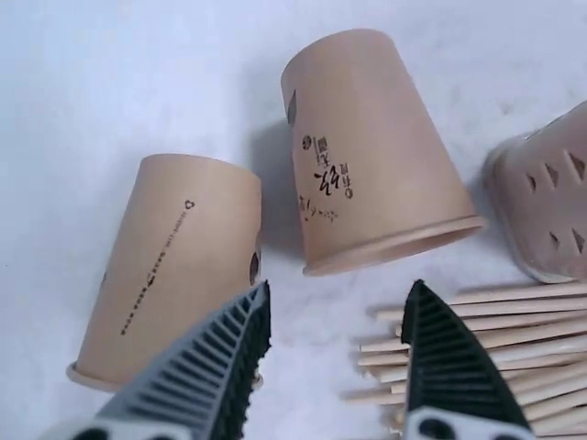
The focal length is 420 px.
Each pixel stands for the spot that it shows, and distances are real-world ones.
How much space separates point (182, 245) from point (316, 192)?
51 millimetres

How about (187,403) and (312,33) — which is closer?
(187,403)

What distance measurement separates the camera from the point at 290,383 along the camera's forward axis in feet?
0.65

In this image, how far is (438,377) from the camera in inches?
3.54

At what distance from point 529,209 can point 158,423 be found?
0.16 m

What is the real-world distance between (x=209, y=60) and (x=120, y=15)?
52mm

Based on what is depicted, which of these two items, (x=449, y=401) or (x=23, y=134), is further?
(x=23, y=134)

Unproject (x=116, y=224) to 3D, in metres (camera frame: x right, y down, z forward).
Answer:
(-0.084, 0.004, 0.208)

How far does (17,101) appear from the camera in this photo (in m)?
0.21

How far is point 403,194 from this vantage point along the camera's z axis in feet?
0.45

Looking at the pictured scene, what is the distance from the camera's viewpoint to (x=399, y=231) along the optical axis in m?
0.13

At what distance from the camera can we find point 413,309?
0.379 feet

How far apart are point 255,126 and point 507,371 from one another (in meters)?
0.16

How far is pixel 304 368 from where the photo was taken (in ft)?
0.65

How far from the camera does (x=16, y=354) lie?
208 mm

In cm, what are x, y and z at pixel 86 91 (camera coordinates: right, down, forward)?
(-10.0, -6.3, 21.2)
